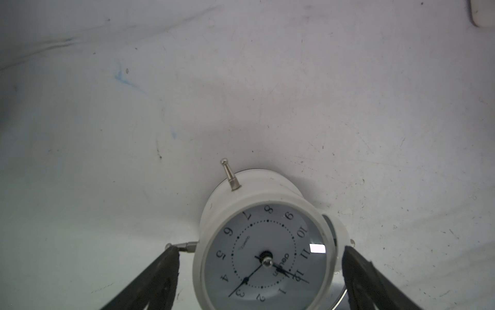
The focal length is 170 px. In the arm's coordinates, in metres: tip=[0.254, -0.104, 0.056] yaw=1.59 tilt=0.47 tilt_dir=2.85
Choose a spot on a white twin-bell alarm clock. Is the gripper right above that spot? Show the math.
White twin-bell alarm clock: at (263, 241)
Going straight down, the gripper lands at: (256, 254)
Error right in the image ≈ 0.004 m
Error up in the image ≈ 0.007 m
Image right, in the arm's axes = (cos(yaw), sin(yaw)) = (cos(1.59), sin(1.59)) = (-0.019, 1.000)
Image up, in the arm's axes = (-sin(yaw), cos(yaw)) = (-1.000, -0.019)
Move = error right · image right + error up · image up = 0.004 · (-0.019, 1.000) + 0.007 · (-1.000, -0.019) = (-0.007, 0.004) m
Target = tip + move = (0.254, -0.104) + (-0.007, 0.004) = (0.247, -0.100) m
Distance to move = √((-0.007)² + 0.004²) = 0.008 m
Lined up (within 0.02 m)? 0.008 < 0.02, so yes
